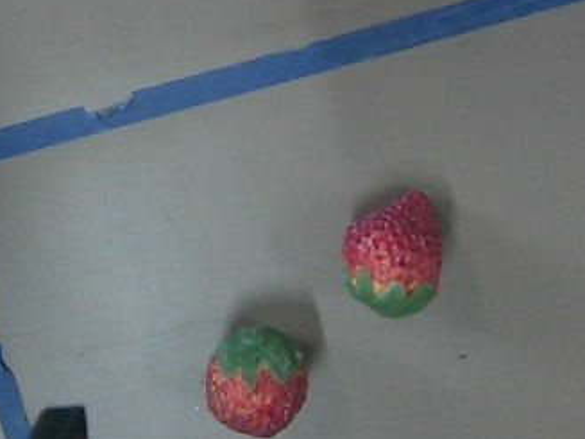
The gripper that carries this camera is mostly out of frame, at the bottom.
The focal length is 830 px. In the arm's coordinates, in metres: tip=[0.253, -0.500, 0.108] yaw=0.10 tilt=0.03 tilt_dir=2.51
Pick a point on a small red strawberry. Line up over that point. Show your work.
Small red strawberry: at (390, 249)
Where the gripper would land: (322, 271)
Gap right in the image: about 0.019 m
Gap up in the image: about 0.013 m
Image right, in the arm's axes = (cos(yaw), sin(yaw)) = (cos(0.10), sin(0.10)) = (0.995, 0.100)
Image up, in the arm's axes = (-sin(yaw), cos(yaw)) = (-0.100, 0.995)
Move = gap right * image right + gap up * image up = 0.019 * (0.995, 0.100) + 0.013 * (-0.100, 0.995) = (0.018, 0.015) m
Goal = tip + move = (0.253, -0.500) + (0.018, 0.015) = (0.271, -0.485) m
Distance to move = sqrt(0.018^2 + 0.015^2) = 0.023 m
Lined up to begin with (within 0.02 m)? 0.023 >= 0.02, so no
